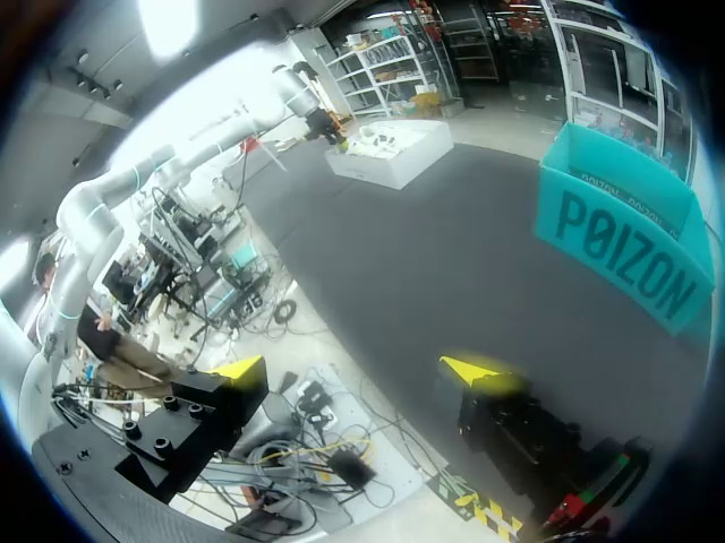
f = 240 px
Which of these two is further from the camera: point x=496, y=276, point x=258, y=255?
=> point x=258, y=255
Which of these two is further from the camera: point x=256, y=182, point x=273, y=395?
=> point x=256, y=182
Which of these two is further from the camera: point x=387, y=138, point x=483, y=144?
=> point x=483, y=144
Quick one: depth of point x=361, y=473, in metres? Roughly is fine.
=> 0.73
